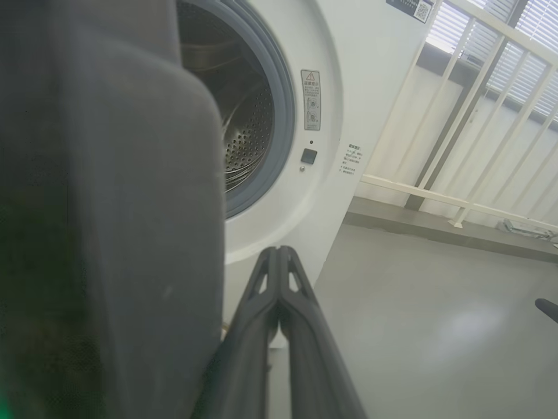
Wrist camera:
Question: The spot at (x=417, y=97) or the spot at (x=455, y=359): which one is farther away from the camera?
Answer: That's the spot at (x=417, y=97).

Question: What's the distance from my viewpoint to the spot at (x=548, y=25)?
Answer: I'd estimate 1.13 m.

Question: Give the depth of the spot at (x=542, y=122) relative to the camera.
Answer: That's 1.31 m.

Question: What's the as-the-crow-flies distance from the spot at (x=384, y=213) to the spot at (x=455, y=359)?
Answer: 0.76 m or so.

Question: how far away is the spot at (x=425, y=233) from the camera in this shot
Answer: Somewhere near 1.41 m.

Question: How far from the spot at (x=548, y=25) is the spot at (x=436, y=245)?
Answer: Around 1.07 m.

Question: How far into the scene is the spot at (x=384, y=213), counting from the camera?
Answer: Approximately 1.41 m.

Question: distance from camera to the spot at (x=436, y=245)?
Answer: The depth is 1.38 m.

